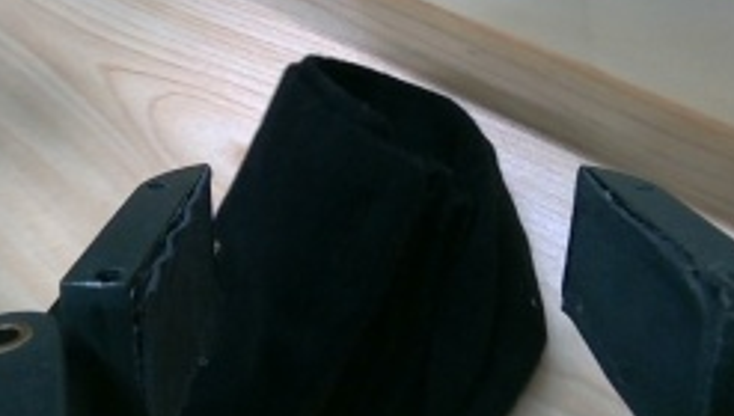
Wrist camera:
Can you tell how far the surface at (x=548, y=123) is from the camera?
17.3cm
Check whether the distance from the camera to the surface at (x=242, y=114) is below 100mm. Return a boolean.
False
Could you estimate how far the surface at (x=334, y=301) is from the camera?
15.9cm
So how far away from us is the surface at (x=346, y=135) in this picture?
16.3cm
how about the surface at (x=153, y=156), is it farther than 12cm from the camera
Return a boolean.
True
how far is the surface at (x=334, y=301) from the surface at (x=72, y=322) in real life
9.4cm
